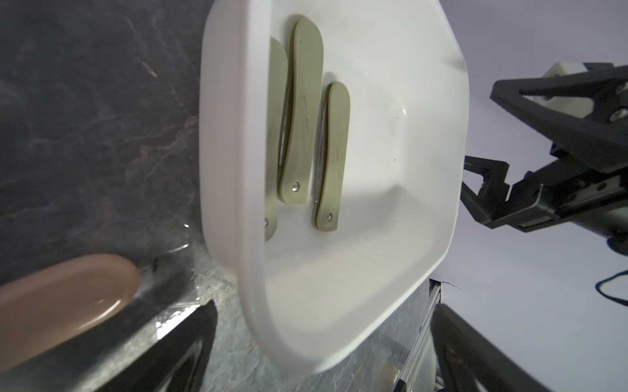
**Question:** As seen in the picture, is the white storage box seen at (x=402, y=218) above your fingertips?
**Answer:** Yes.

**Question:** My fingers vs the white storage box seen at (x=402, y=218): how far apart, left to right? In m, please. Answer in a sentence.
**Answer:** The lateral move that lines the hand up with the white storage box seen at (x=402, y=218) is 0.087 m to the right.

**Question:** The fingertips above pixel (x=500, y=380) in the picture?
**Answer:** Yes.

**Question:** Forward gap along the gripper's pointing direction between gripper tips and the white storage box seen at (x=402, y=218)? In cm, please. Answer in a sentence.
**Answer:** Moving straight along its axis, the tool tip reaches the level of the white storage box seen at (x=402, y=218) after 12.6 cm.

